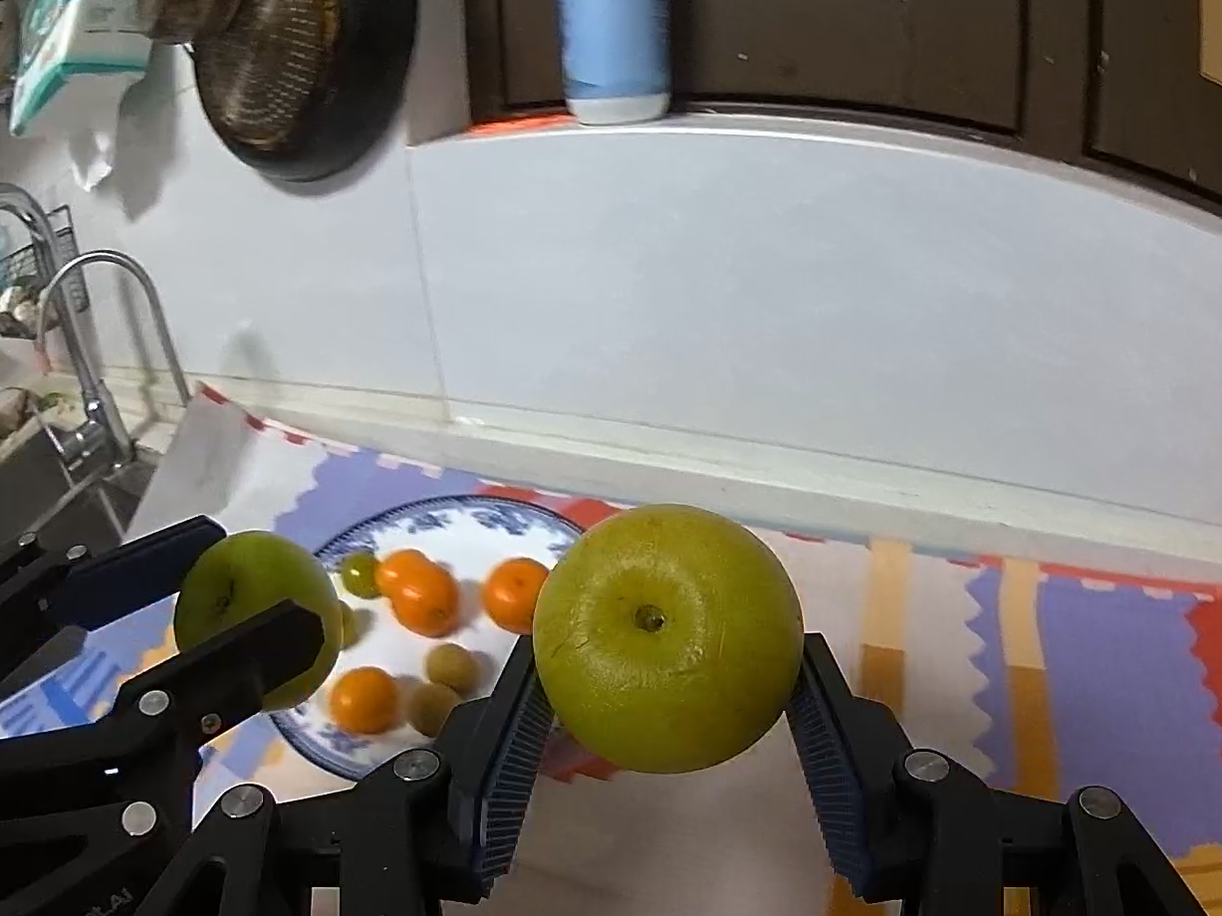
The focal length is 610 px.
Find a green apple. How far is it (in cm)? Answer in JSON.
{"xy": [669, 632], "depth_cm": 9.0}
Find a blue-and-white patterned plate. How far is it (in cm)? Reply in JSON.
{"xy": [470, 534], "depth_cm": 38.7}
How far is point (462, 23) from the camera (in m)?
0.320
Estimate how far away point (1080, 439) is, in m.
0.305
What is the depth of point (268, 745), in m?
0.252
